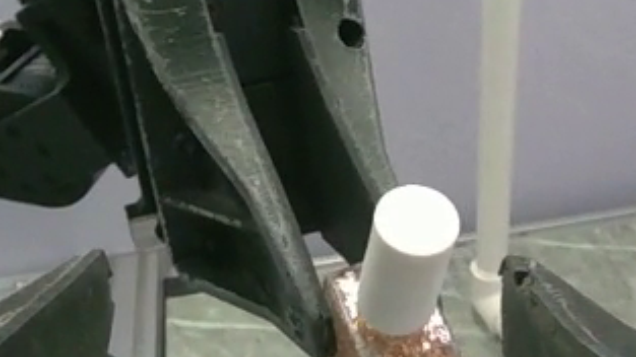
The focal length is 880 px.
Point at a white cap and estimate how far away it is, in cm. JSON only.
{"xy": [415, 224], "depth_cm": 16.0}
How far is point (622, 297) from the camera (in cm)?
73.5
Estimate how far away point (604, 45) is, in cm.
78.8
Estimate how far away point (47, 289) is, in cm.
12.4
